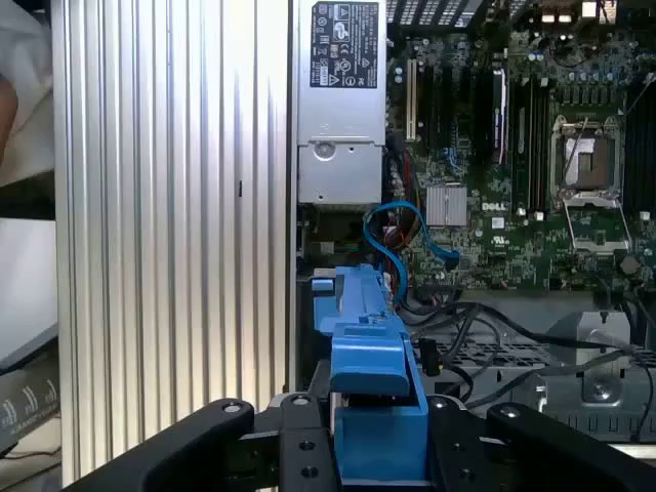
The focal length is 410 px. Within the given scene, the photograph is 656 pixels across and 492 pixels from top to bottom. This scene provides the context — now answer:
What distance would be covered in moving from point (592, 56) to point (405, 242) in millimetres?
297

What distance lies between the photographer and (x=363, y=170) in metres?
0.304

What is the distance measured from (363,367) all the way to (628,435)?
40.7cm

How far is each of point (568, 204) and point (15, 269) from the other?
71.9 cm

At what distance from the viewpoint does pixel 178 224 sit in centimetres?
46.8

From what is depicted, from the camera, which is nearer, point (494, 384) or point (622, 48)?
point (494, 384)

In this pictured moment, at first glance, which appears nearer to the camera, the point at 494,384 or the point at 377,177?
the point at 377,177

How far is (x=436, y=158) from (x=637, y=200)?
22.6cm

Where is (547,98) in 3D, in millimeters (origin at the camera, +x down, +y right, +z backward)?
(-165, 239, -435)

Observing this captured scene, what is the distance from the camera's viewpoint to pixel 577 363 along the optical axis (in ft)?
1.226

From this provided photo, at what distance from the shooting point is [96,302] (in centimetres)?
47.1

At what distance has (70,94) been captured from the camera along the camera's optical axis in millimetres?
470

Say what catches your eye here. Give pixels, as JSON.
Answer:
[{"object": "cables", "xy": [464, 330]}]

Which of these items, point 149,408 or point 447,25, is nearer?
point 447,25

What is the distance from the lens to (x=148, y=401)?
1.553 ft

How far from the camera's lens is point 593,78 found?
17.18 inches

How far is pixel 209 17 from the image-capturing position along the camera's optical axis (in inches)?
18.26

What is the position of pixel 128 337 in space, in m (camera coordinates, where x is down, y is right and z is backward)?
(0.101, -0.232, -0.471)
